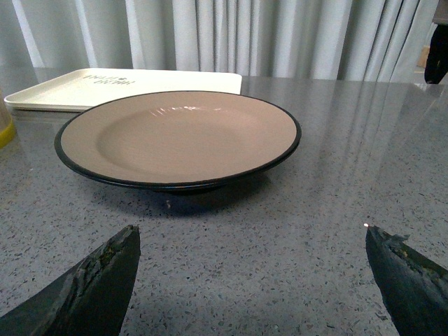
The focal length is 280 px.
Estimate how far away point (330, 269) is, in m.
0.182
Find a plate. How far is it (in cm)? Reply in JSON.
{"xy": [178, 136], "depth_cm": 31.8}
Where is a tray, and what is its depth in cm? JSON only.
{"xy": [106, 84], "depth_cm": 59.3}
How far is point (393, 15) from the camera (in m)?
0.601
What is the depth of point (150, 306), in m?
0.158
